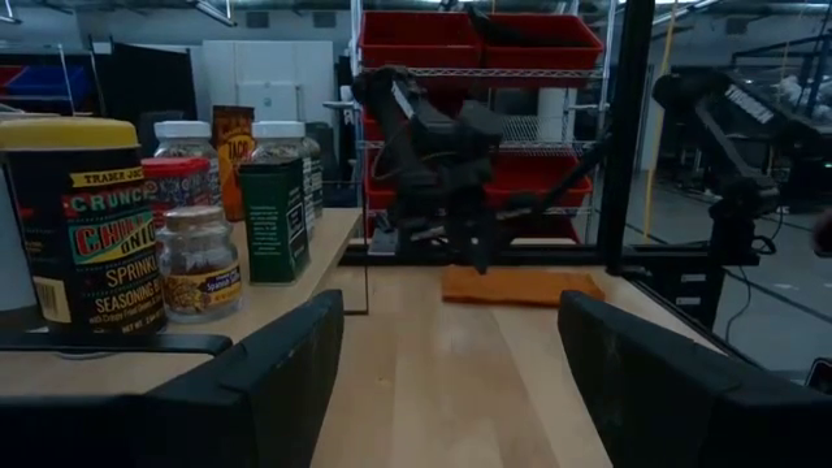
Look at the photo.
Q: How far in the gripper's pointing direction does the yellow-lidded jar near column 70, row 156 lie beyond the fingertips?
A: about 3.4 inches
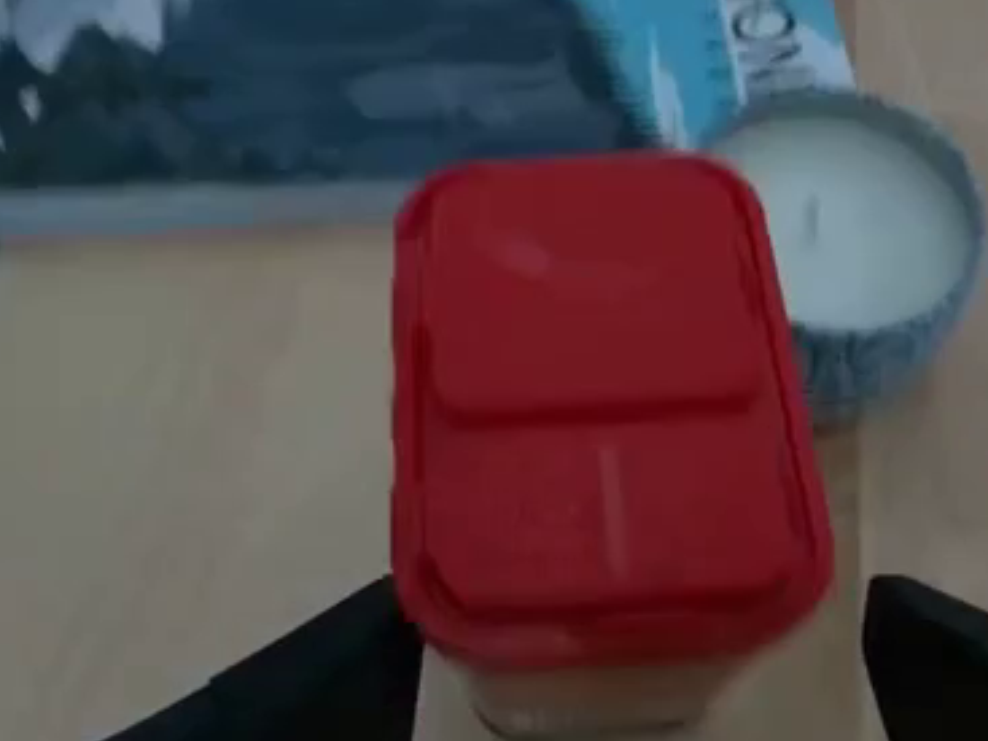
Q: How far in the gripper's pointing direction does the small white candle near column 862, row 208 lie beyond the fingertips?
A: about 3.4 inches
